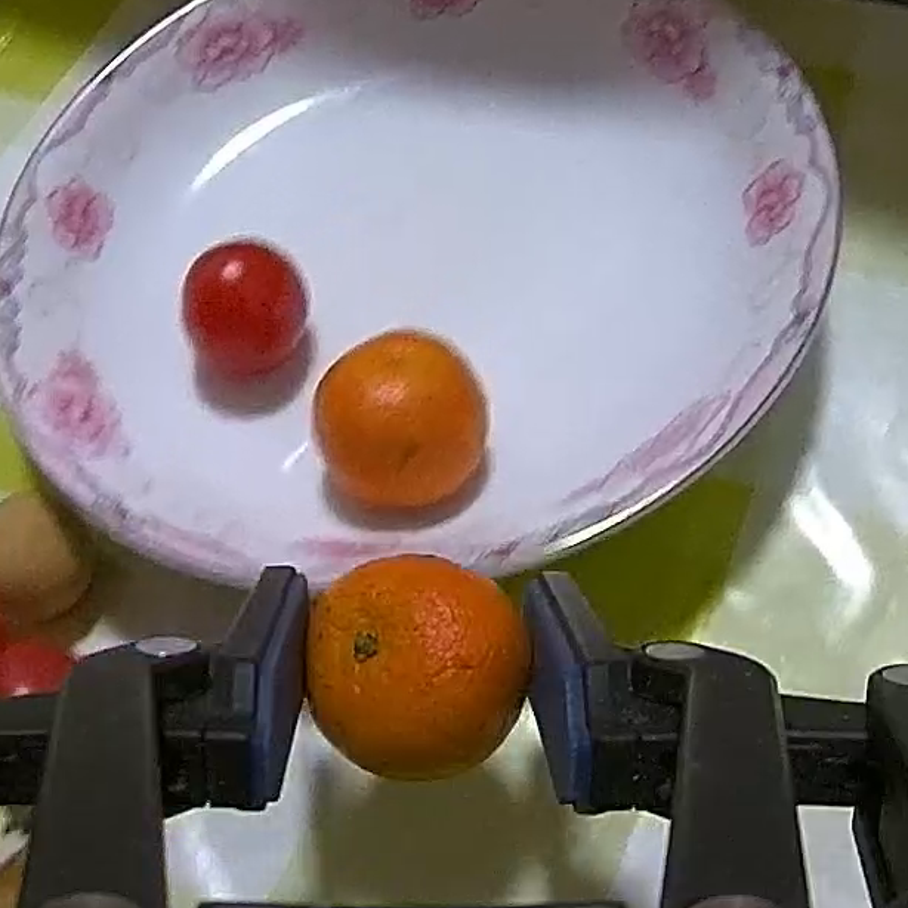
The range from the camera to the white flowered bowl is 26.2 cm.
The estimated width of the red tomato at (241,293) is 2.6 cm.
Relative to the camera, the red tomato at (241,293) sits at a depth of 22.3 cm.
